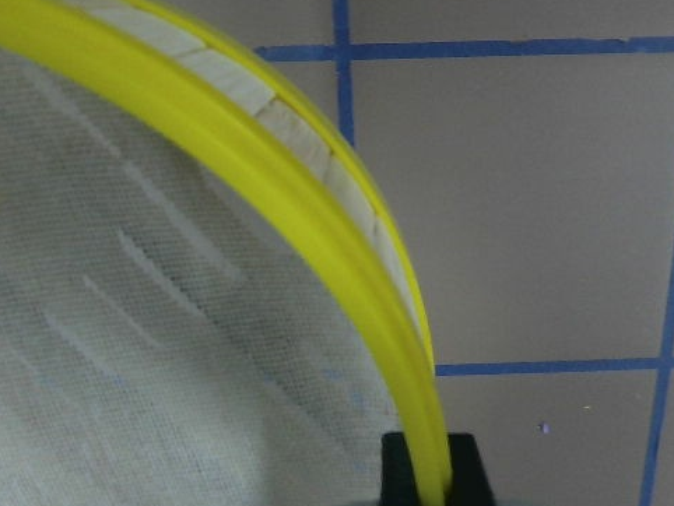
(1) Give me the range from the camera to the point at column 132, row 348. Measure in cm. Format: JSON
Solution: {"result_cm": 17.2}
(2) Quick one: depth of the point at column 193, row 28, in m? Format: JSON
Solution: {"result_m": 0.127}
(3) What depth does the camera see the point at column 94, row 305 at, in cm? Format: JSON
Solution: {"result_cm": 16.8}
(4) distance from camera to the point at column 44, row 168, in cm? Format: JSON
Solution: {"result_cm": 15.5}
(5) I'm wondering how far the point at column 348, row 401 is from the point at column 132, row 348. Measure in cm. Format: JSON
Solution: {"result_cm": 5.8}
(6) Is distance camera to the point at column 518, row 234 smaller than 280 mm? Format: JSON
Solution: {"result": false}
